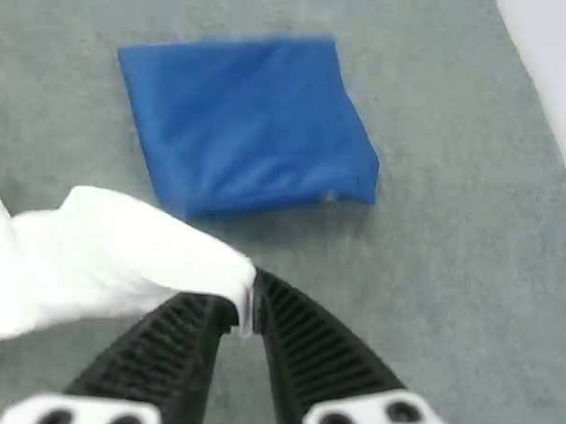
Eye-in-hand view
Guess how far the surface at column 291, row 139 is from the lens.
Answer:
294 millimetres.
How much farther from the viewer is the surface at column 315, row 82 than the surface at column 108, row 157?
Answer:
56 millimetres.
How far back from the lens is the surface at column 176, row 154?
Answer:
257 millimetres.
